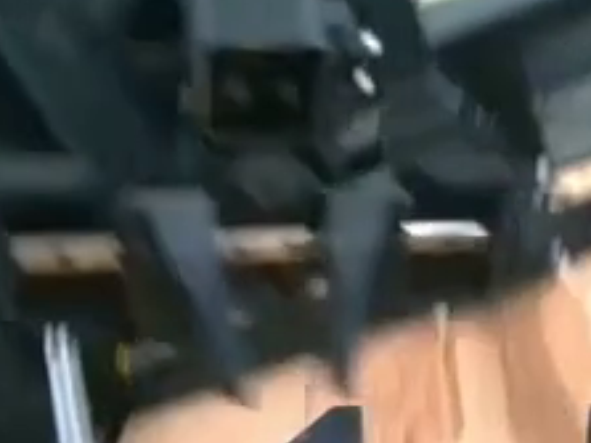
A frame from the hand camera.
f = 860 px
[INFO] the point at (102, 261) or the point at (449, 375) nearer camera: the point at (102, 261)
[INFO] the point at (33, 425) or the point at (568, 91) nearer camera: the point at (33, 425)
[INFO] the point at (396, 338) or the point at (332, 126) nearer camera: the point at (332, 126)
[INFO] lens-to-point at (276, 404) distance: 0.71 meters
